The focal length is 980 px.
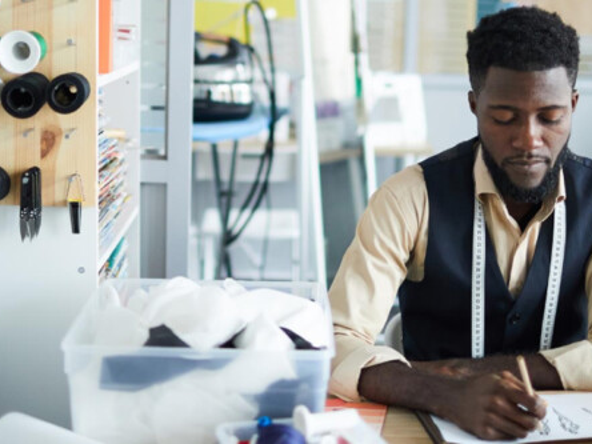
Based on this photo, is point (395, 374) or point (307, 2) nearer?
point (395, 374)

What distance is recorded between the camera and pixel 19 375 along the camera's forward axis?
198 centimetres

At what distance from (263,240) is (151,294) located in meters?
3.39

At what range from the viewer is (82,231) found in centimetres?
192

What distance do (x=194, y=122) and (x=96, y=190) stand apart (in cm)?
156

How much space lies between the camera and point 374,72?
4.63m

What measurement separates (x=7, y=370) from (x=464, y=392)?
1006 mm

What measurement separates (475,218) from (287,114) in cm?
248

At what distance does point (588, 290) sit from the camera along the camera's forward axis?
5.95 feet

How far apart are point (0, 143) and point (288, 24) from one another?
2.83 m

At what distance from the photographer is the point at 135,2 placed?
2.55m

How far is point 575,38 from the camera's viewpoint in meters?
1.78

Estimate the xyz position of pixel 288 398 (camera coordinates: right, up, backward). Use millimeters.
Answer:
(-9, -212, -1184)

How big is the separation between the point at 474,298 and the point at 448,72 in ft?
9.93

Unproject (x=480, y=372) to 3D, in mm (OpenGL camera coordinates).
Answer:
(299, -244, -1591)

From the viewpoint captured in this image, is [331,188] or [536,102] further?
[331,188]

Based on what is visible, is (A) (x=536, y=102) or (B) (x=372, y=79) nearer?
(A) (x=536, y=102)

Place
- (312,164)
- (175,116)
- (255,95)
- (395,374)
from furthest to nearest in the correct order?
(255,95) > (312,164) > (175,116) > (395,374)

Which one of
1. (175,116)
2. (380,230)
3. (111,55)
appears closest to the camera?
(380,230)

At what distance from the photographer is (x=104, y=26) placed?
2.15 meters

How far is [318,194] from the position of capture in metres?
3.63

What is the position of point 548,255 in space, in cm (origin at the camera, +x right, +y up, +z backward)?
(46, -6, -178)

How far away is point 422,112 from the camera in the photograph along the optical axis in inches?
165
